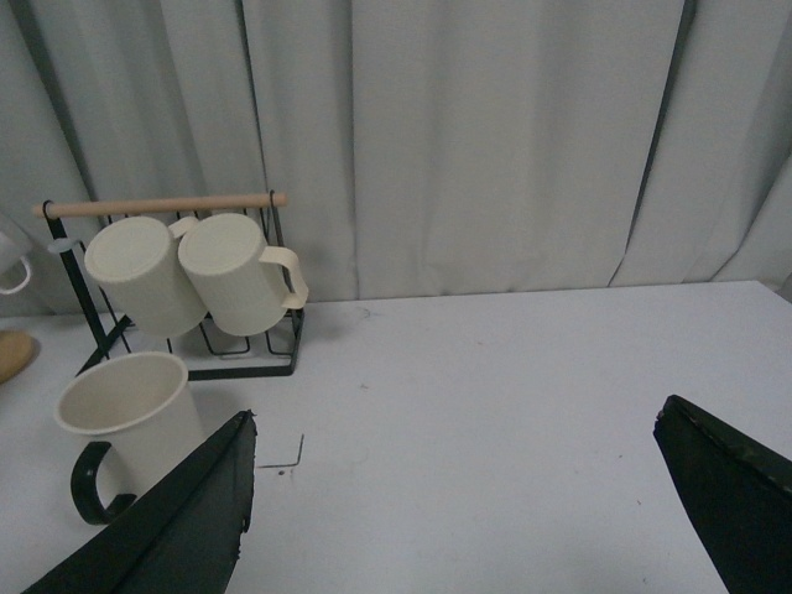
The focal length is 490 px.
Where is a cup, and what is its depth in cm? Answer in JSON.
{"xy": [130, 405], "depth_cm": 41.9}
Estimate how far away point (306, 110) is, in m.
0.495
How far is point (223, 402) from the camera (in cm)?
48.8
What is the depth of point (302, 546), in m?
0.356
